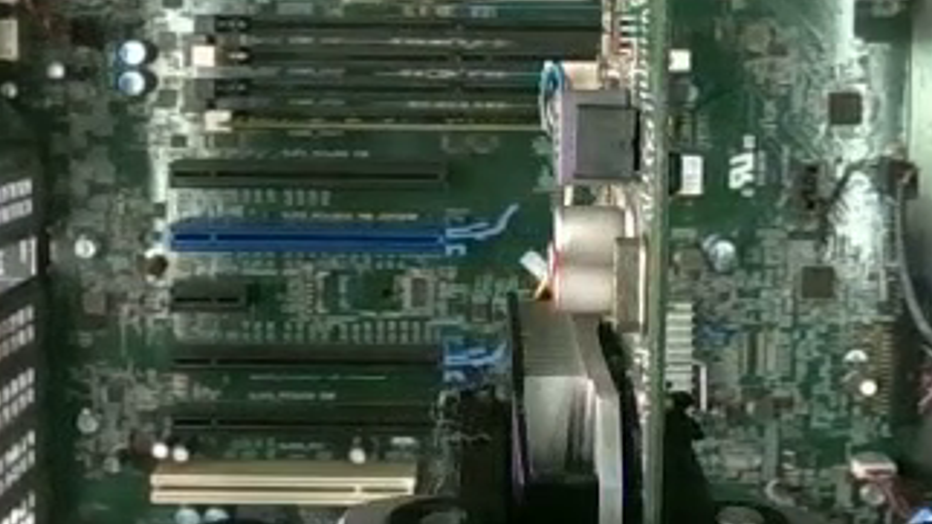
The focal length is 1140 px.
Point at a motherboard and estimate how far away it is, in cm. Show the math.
Position in the image: (386, 73)
Opposite edges: (22, 85), (902, 61)
Span in the image = √((902 − 22)² + (85 − 61)²) = 880 px
Real span ≈ 29.1 cm
Distance = focal length × real span ÷ span in the image = 1140 × 29.1 ÷ 880 = 37.7 cm
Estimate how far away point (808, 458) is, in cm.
38.4
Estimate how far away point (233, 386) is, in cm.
38.0
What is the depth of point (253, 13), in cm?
37.4
